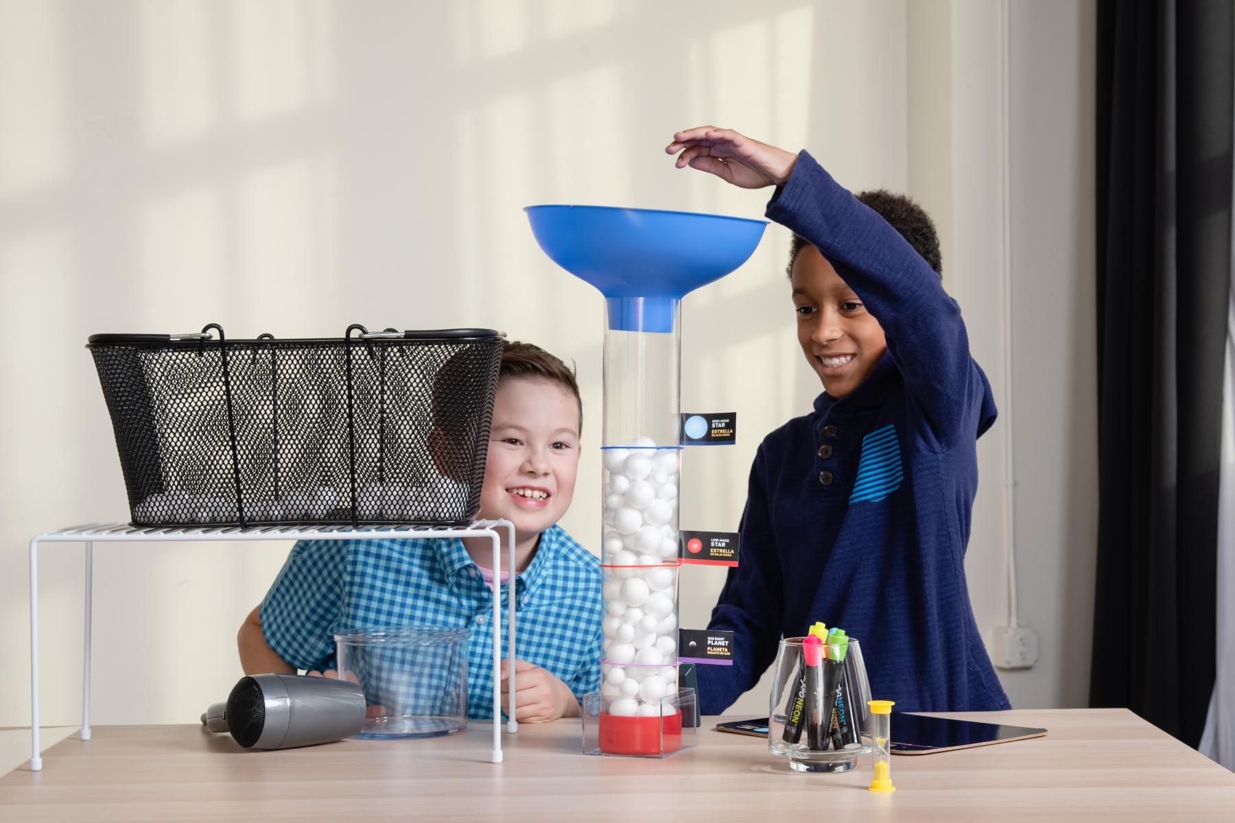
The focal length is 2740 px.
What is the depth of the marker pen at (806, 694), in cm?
273.3
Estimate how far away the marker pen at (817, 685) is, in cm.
271.8
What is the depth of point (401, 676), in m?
2.910
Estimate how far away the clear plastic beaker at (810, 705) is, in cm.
272.3
